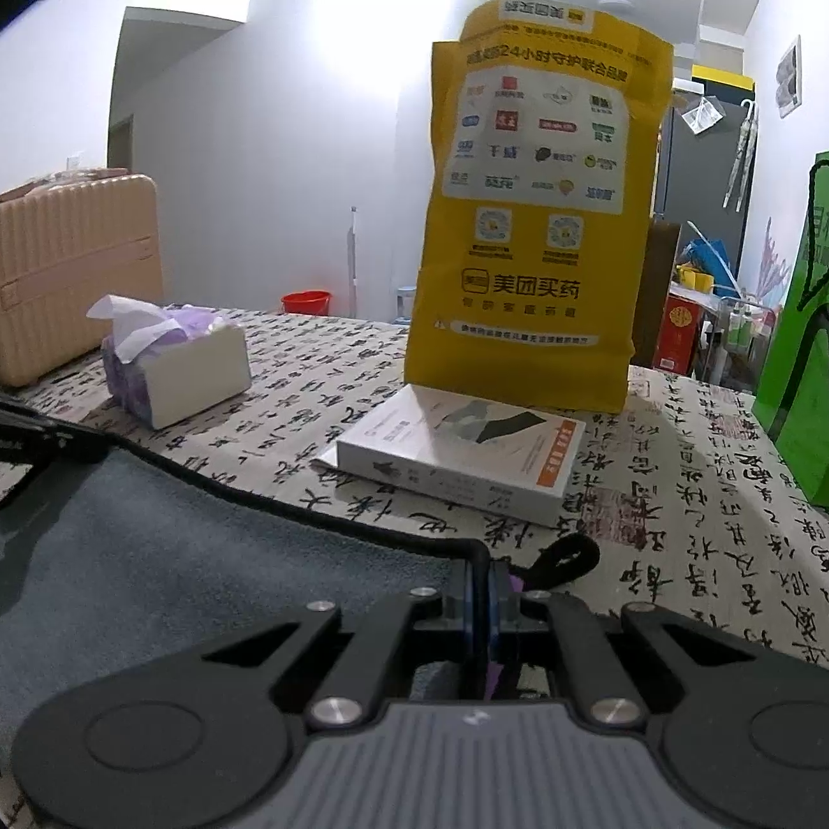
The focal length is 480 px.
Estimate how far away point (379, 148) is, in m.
2.255
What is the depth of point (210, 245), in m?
2.843
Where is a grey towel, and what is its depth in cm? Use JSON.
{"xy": [113, 565], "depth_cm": 16.5}
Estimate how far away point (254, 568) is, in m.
0.178
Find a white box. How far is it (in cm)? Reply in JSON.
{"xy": [478, 453], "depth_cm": 26.5}
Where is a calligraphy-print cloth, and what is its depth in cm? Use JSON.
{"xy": [694, 511], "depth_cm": 26.7}
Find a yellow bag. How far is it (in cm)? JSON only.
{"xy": [553, 99], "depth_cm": 22.8}
